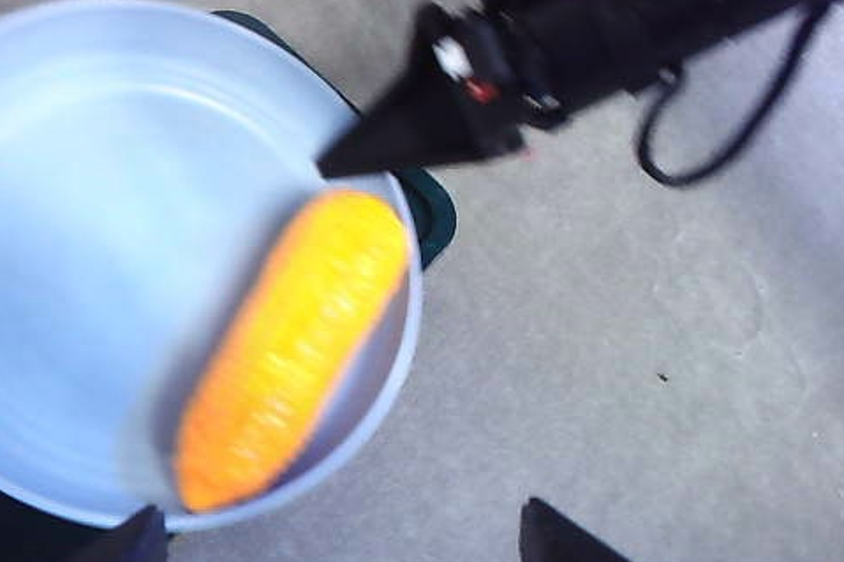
Estimate how far the corn sits to the left or right of the gripper tips.
left 2.0 centimeters
What lateral offset do the fingertips have to make up to be aligned with the plate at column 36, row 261?
left 11.5 centimeters
Looking at this photo, what's the depth of the plate?
about 29.6 centimeters
From the fingertips, how far forward (along the gripper axis) is the corn?
about 14.9 centimeters
